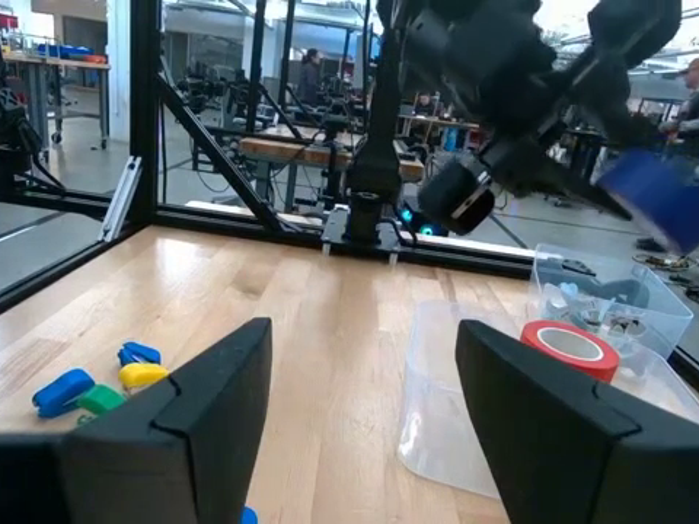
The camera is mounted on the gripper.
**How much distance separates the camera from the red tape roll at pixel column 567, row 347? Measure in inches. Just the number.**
13.3

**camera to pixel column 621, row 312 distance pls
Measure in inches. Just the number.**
20.1

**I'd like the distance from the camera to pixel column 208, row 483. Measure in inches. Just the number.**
2.7

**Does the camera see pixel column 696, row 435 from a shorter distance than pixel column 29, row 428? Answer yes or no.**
Yes

